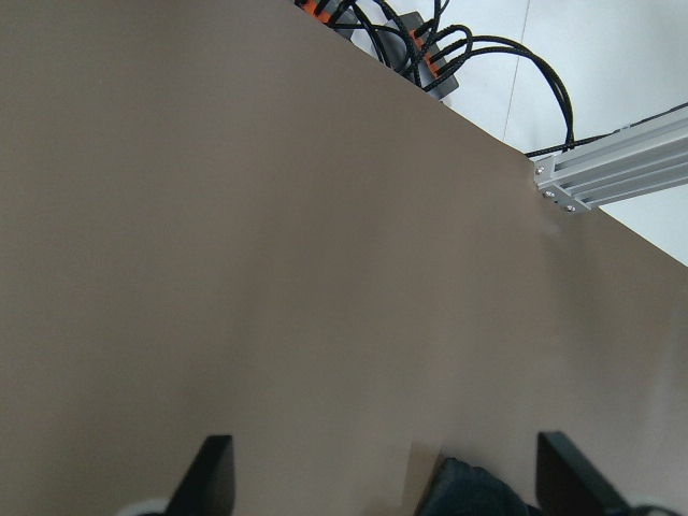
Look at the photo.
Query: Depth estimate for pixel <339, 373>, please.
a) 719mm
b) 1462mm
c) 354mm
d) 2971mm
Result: c
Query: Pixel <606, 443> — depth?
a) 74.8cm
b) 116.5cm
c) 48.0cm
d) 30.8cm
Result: c
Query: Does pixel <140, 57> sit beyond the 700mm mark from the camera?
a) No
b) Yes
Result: a
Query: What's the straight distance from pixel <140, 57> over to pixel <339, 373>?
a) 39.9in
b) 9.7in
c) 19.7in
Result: b
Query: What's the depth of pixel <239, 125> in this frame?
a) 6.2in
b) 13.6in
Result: b
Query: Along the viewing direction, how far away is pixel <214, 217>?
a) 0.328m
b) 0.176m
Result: a
